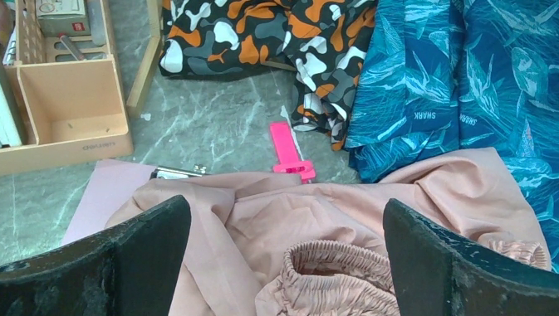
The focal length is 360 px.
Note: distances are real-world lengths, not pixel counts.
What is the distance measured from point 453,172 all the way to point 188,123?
13.07 inches

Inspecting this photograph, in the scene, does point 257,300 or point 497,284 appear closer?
point 497,284

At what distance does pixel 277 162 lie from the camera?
1.496 ft

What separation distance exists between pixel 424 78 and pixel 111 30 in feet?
1.308

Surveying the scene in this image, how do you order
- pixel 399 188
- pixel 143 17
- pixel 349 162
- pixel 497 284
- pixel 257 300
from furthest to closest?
pixel 143 17, pixel 349 162, pixel 399 188, pixel 257 300, pixel 497 284

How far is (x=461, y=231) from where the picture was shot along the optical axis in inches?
14.83

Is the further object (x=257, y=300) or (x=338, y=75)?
(x=338, y=75)

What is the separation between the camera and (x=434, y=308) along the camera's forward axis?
0.291 feet

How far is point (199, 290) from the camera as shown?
29.9cm

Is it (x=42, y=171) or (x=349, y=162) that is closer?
(x=42, y=171)

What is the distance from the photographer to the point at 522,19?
37.8 cm

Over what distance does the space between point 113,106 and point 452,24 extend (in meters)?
0.405

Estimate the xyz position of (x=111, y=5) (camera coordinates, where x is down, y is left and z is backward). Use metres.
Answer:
(-0.229, 0.251, -0.551)

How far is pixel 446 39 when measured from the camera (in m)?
0.393

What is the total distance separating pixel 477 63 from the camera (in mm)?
398

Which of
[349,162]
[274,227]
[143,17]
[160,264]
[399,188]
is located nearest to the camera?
[160,264]

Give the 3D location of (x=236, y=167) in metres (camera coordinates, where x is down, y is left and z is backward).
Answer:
(0.012, 0.052, -0.442)

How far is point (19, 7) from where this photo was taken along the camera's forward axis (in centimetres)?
39.9

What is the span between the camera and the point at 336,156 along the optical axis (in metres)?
0.479

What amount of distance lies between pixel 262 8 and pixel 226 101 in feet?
0.425

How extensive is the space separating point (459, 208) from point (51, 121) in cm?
47.9

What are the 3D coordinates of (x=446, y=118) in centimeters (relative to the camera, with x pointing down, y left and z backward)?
(-4.8, -20.2, -42.1)
